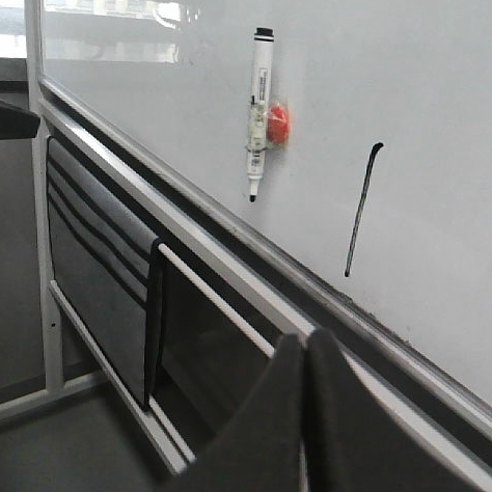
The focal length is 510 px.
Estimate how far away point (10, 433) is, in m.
1.226
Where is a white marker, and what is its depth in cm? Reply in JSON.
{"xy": [265, 39], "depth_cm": 38.3}
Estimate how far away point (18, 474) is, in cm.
113.7
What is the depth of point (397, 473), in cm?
6.3
